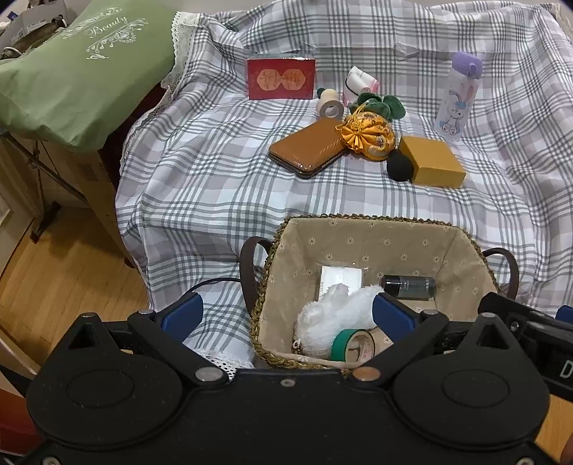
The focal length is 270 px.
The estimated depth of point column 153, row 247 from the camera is 33.2 centimetres.
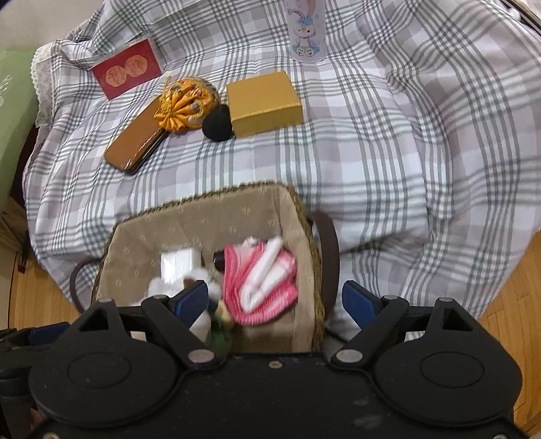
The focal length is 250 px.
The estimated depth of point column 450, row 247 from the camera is 26.2 centimetres.
